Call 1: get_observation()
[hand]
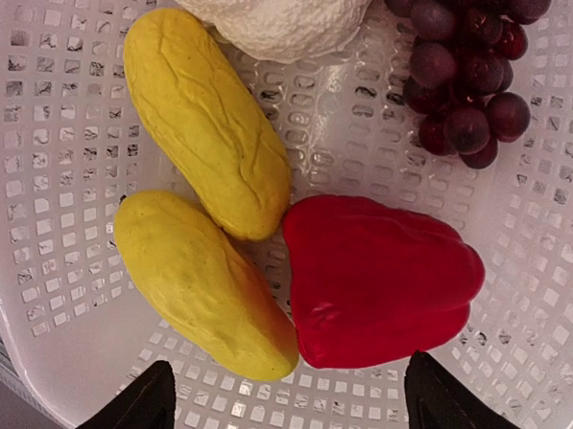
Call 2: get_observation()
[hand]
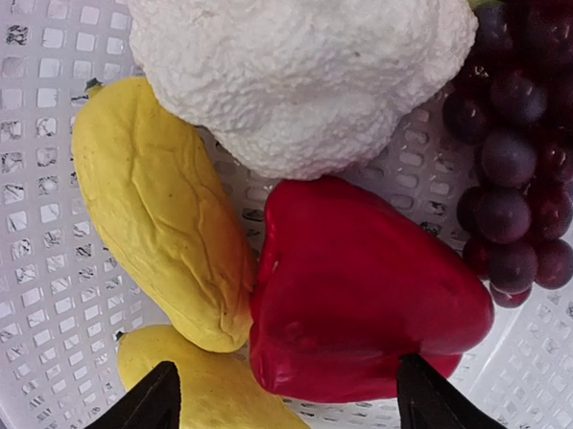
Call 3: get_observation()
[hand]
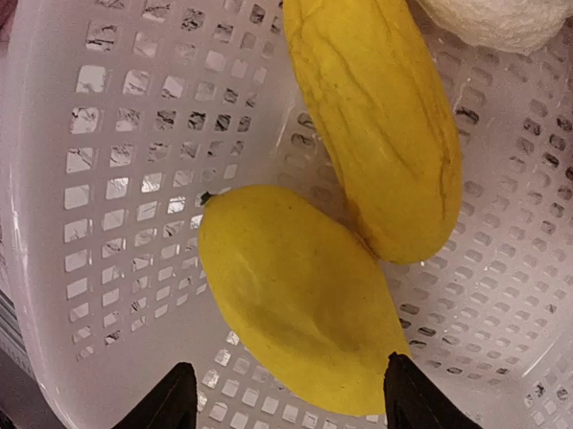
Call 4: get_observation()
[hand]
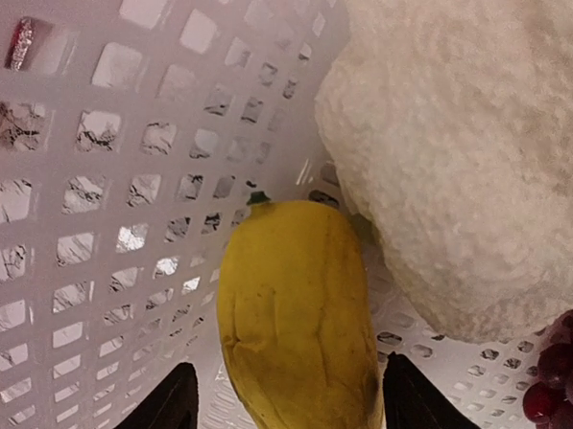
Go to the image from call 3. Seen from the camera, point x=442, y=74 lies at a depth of 121 millimetres.
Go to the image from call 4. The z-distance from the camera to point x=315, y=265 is 76 millimetres.
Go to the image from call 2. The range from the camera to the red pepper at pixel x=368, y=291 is 90 millimetres.
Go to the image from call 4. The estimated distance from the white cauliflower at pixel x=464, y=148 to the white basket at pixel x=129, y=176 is 54 millimetres.
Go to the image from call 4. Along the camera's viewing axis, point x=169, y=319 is 91 millimetres out.
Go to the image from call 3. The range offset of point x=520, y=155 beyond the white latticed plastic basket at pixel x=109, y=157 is 41 millimetres.
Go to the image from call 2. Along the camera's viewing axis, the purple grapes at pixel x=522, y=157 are 85 millimetres out.
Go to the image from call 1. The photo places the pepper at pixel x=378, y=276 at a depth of 114 millimetres.
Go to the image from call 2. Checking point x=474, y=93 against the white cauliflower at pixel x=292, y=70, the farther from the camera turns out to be point x=474, y=93.
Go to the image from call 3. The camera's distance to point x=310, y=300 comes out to 104 millimetres.
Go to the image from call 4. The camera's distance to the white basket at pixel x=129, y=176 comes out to 53 millimetres.
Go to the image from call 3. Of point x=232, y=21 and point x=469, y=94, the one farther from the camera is point x=469, y=94.
